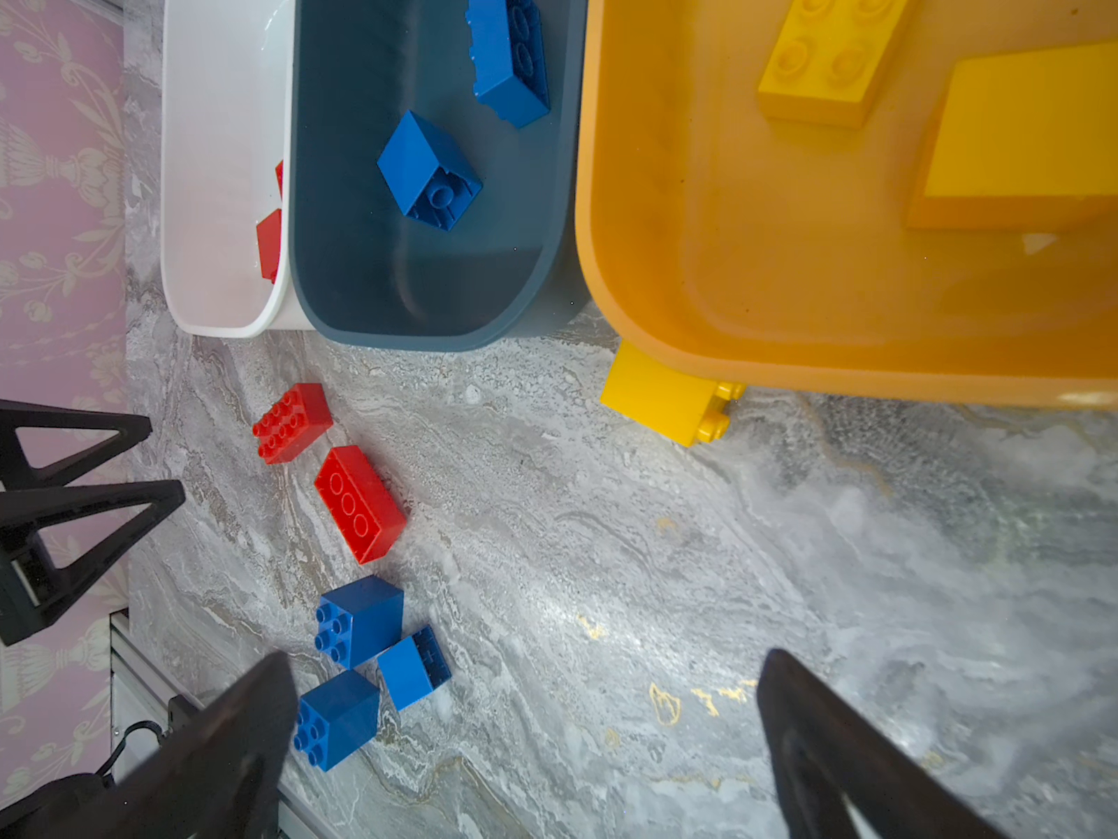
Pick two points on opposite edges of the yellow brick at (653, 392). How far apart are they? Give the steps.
Physical size ~ 4.7 cm
Edges: (608, 376), (729, 420)
Apparent size = sqrt((729 - 608)**2 + (420 - 376)**2) = 129 px
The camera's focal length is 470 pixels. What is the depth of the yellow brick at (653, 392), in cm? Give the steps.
Depth = focal length * physical size / apparent size = 470 * 4.7 / 129 = 17.1 cm
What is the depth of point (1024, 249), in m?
0.138
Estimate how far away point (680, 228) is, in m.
0.190
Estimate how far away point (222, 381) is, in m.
0.426
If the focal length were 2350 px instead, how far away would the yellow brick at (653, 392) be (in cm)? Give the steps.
Depth = focal length * physical size / apparent size = 2350 * 4.7 / 129 = 85.6 cm
